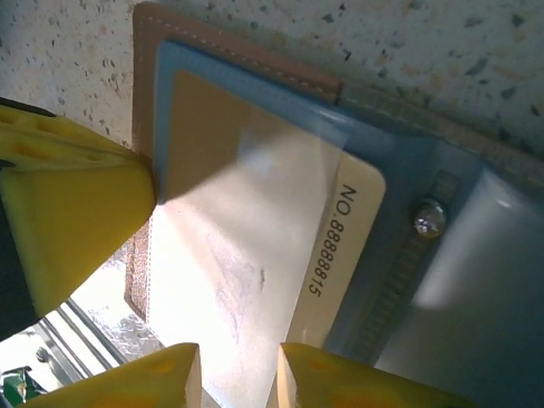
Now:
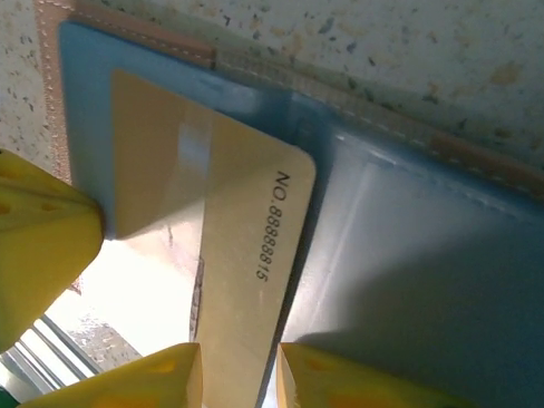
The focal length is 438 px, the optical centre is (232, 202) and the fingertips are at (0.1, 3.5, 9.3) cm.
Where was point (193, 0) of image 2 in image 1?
[307, 31]
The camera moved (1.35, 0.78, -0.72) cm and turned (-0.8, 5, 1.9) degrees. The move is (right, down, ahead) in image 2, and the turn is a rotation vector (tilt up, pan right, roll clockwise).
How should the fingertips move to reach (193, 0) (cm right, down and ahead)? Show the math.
Match in image 1: (307, 31)
Lens distortion: small
Corrected for the turn = (307, 31) rotated by (0.8, -5, -1.9) degrees = (263, 24)
Disparity in x = 263 − 193 = 70 px
Pixels from centre = 263 − 232 = 31 px
Depth = (focal length × move right − pixels from centre × move ahead) ÷ disparity = (438 × 1.35 − 31 × (-0.72)) ÷ 70 = (591.3 − (-22.32)) ÷ 70 = 613.62 ÷ 70 = 8.8 cm
Right of the camera = (x − centre x) × depth ÷ focal length = (193 − 232) × 8.8 ÷ 438 = -0.8 cm
Down from the camera = (y − centre y) × depth ÷ focal length = (0 − 202) × 8.8 ÷ 438 = -4.1 cm
From the fingertips = (right, down, depth) − fingertips = (-0.8, -4.1, 8.8) − (0.1, 3.5, 9.3) = (-0.9, -7.6, -0.5) cm
Between the fingers? no
